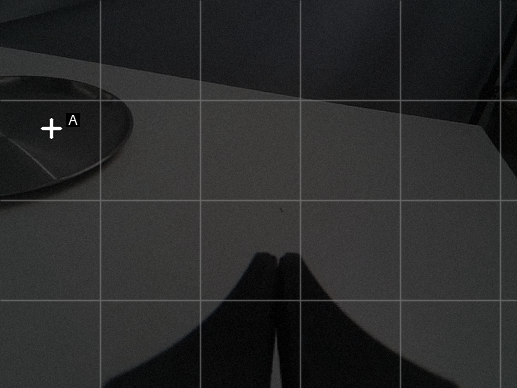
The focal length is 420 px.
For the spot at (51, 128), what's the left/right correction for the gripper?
24.1 centimetres left
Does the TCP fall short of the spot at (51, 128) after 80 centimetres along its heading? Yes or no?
no
